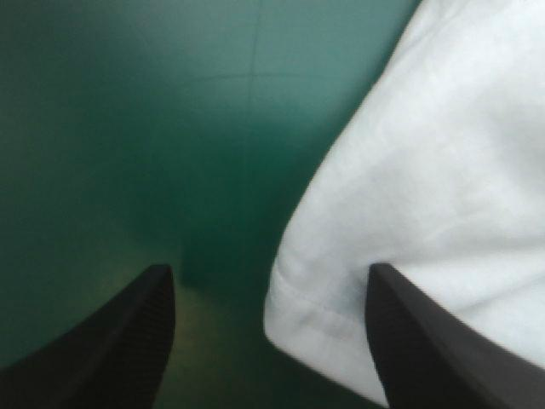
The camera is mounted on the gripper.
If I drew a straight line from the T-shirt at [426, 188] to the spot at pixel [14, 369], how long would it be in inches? 3.9 in
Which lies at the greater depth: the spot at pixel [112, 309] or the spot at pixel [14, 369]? the spot at pixel [112, 309]
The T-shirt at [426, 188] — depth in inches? 4.5 in
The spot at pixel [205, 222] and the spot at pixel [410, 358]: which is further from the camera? the spot at pixel [205, 222]
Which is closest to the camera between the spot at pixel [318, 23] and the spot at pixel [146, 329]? the spot at pixel [146, 329]
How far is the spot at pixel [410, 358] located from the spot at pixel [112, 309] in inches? 2.5 in
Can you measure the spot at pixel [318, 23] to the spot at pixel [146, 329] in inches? 3.8 in
